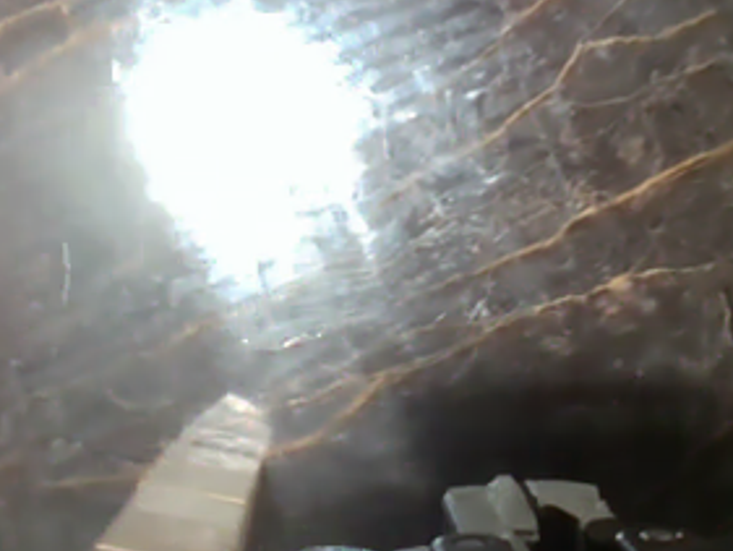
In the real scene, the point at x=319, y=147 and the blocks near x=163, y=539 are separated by 14.8 cm, point to point.
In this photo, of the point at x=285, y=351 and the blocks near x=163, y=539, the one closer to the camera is the blocks near x=163, y=539.
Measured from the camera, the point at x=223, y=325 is 37.9 cm away.
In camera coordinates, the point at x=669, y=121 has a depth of 38.0 cm.
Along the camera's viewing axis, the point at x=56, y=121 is 37.6 cm out.
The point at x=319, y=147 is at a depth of 37.8 cm.
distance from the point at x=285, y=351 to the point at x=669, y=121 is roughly 14.3 cm
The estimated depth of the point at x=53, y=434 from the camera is 37.9 cm.
